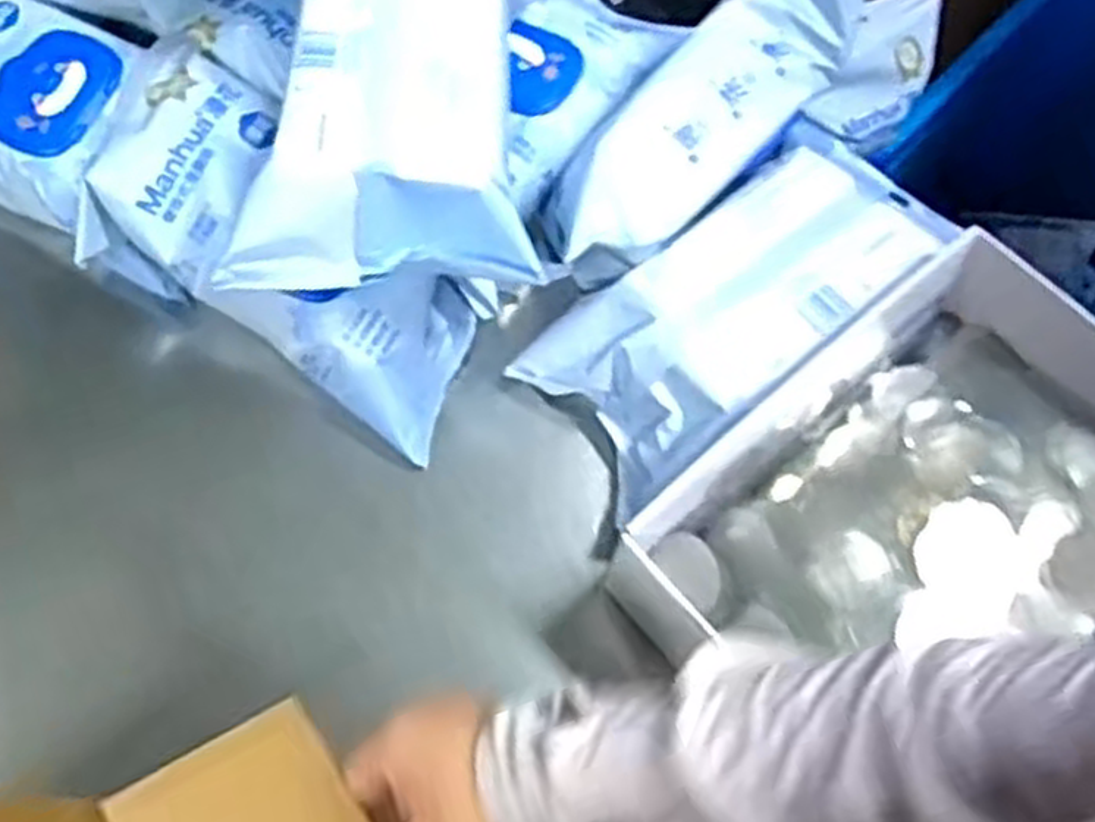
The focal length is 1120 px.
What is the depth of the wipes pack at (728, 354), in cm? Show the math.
Edge pixels: (614, 525), (955, 228)
Real size ≈ 25.1 cm
Size in the image = √((955 - 614)² + (525 - 228)²) = 452 px
Depth = focal length × real size / size in the image = 1120 × 25.1 / 452 = 62.2 cm
